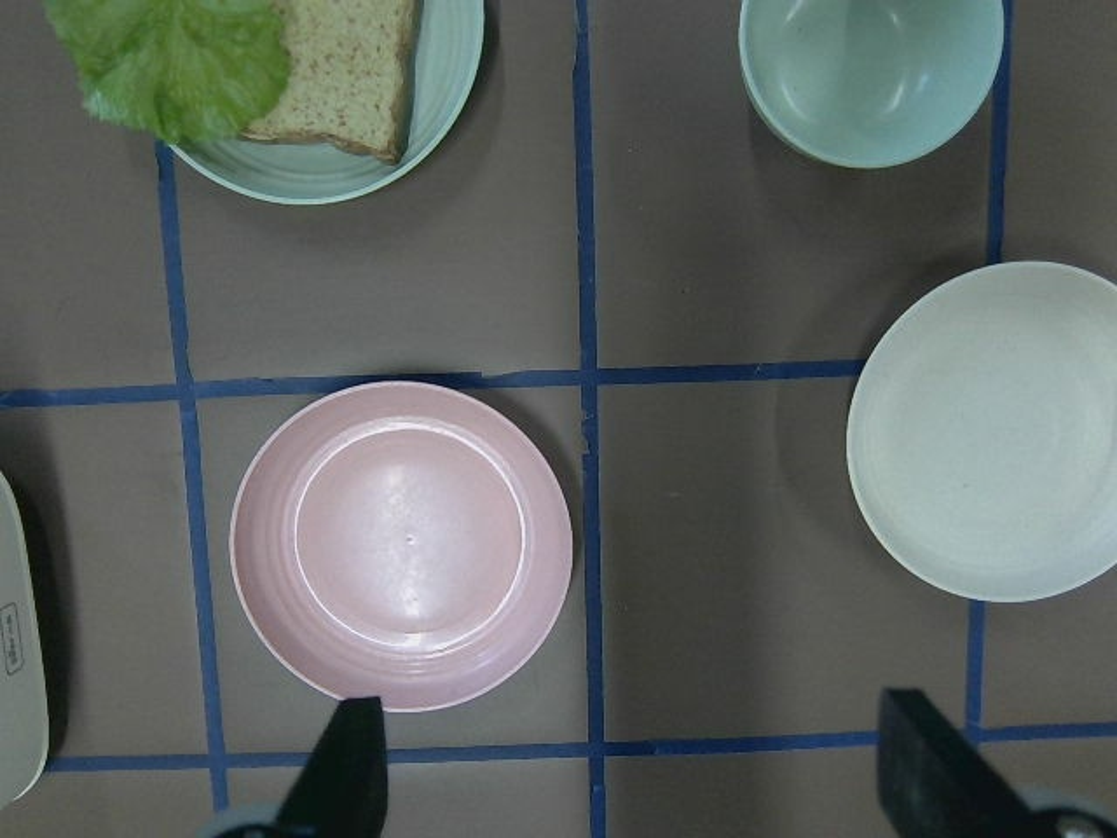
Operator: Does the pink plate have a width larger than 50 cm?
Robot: No
